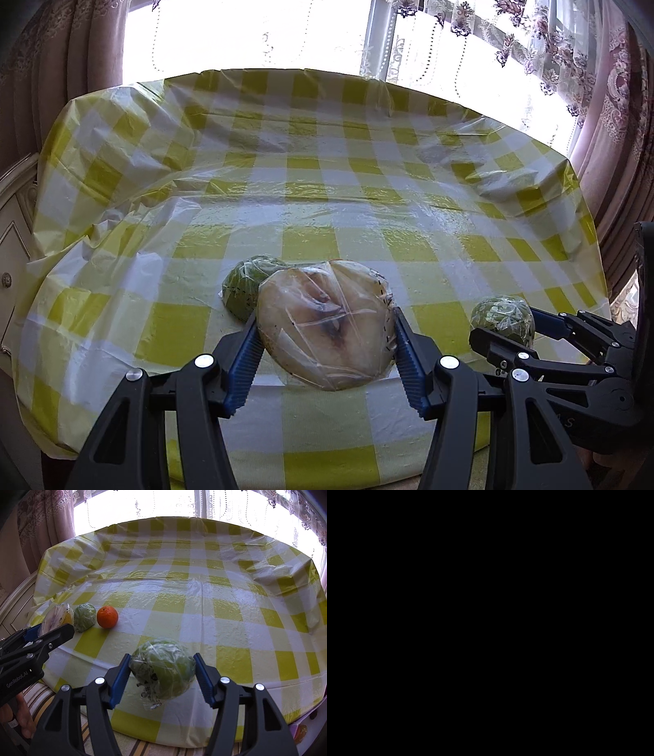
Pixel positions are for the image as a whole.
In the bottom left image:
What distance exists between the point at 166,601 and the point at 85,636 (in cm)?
16.5

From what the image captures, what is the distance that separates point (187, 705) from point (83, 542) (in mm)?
631

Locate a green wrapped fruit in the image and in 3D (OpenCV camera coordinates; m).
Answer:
(163, 670), at (0.000, 0.033, 0.088)

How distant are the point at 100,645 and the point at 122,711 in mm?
109

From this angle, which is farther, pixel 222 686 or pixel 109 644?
pixel 109 644

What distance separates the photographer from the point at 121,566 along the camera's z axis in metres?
0.398

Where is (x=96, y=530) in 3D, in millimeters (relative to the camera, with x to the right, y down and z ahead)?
(-339, -483, 439)

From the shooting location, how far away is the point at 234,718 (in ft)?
0.137

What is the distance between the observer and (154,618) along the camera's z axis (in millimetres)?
211

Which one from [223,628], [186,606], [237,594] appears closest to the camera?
[223,628]

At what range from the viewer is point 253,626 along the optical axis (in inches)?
7.19

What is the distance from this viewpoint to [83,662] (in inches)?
6.33

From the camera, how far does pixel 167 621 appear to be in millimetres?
204

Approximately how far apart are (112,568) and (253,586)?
1.502ft

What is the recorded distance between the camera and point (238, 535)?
35.8 cm

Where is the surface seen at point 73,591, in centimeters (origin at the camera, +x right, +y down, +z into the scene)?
(-28.1, -10.6, 31.4)

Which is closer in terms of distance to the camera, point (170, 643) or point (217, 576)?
point (170, 643)

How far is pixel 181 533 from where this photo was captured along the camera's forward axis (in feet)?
1.375

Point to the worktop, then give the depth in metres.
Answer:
[204, 612], 0.211 metres
